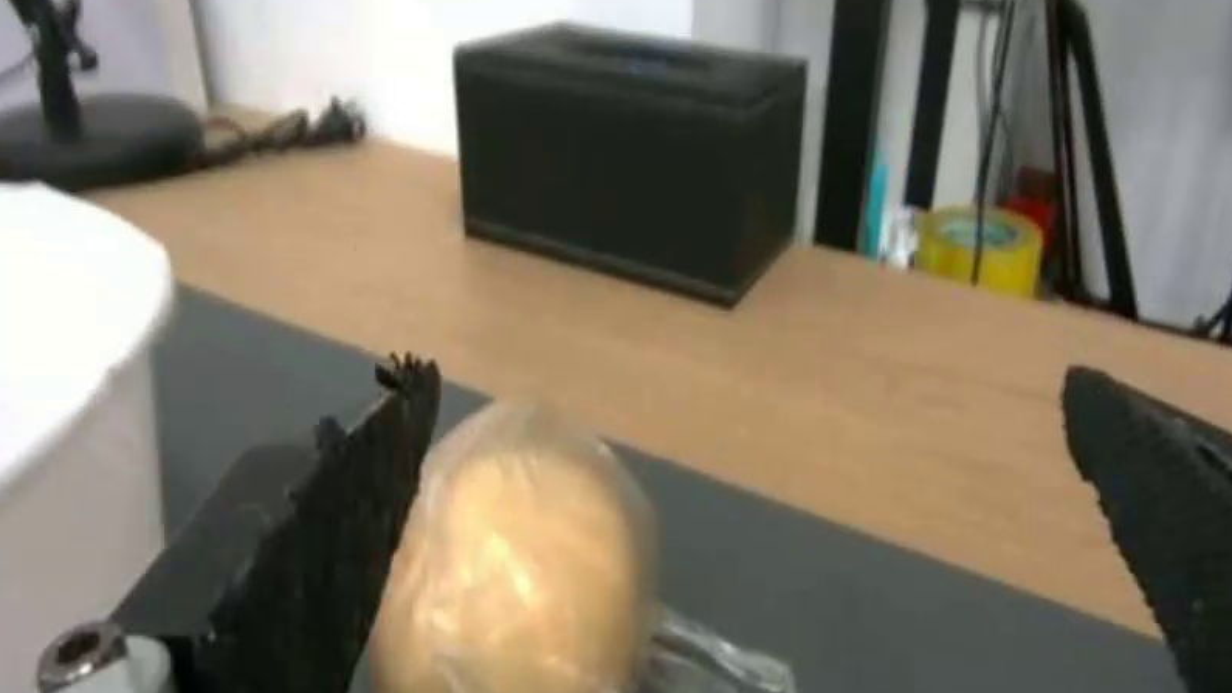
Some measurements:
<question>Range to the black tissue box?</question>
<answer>44.4 cm</answer>
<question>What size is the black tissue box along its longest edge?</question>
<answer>22.3 cm</answer>
